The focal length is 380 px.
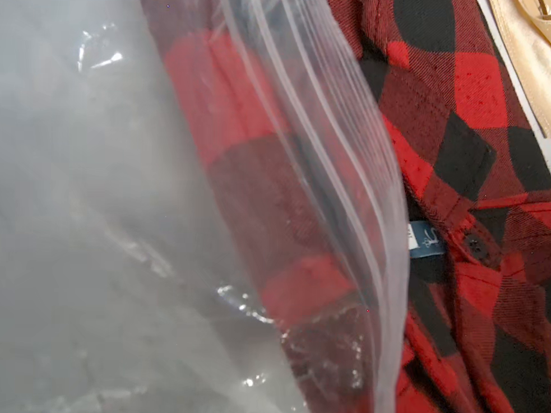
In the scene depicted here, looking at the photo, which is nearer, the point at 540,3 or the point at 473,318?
the point at 473,318

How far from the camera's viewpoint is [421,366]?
0.135m

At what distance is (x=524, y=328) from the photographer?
149mm

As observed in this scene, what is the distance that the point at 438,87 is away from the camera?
17.6 centimetres

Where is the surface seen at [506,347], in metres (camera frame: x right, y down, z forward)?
(0.100, 0.058, 0.143)

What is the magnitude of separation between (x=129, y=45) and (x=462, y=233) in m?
0.147

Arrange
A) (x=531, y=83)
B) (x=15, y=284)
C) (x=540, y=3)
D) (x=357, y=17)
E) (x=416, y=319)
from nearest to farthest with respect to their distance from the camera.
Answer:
(x=15, y=284) < (x=416, y=319) < (x=357, y=17) < (x=531, y=83) < (x=540, y=3)

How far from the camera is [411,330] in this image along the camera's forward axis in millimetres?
139

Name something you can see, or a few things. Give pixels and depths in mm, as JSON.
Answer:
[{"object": "black button", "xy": [477, 246], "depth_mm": 163}, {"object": "small blue neck label", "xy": [424, 242], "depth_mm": 166}]

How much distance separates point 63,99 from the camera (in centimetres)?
13.3

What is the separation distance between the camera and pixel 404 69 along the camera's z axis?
0.175m

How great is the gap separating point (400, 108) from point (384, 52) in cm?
2.7

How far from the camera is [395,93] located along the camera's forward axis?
17.0 cm

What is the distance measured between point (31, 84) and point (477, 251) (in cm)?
17.4

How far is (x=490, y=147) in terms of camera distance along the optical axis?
0.577ft

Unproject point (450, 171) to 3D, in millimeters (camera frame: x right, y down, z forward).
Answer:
(84, -16, 168)

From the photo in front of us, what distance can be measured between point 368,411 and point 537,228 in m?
0.141

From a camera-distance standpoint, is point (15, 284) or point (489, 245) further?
point (489, 245)
